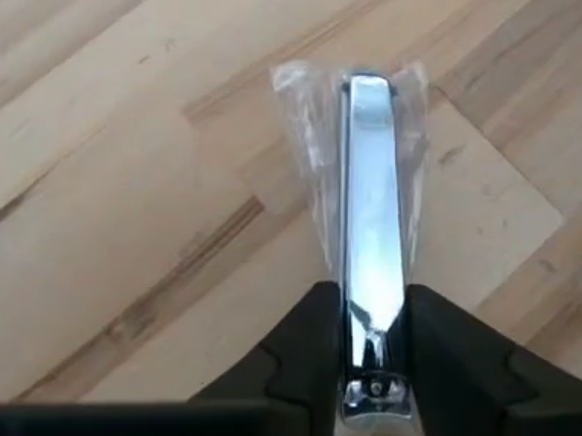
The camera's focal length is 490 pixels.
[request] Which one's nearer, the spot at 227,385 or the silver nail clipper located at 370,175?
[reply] the spot at 227,385
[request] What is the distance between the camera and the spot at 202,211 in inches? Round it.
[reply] about 4 inches
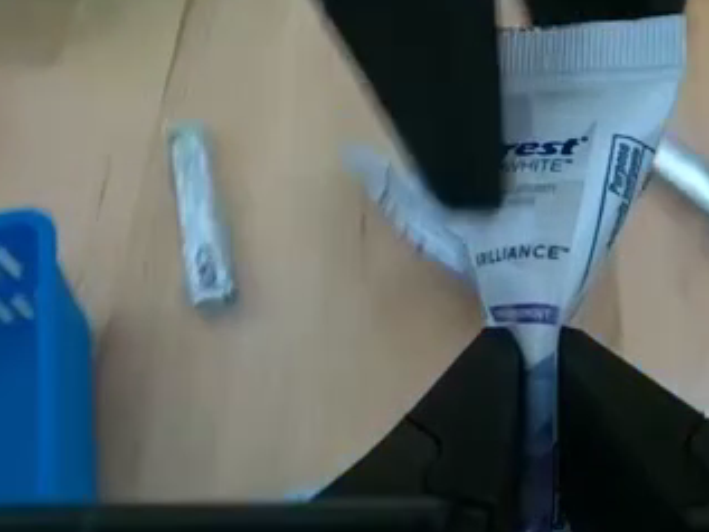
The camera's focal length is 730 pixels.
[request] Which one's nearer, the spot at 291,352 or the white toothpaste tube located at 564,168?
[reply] the white toothpaste tube located at 564,168
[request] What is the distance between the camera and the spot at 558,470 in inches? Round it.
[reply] about 4 inches
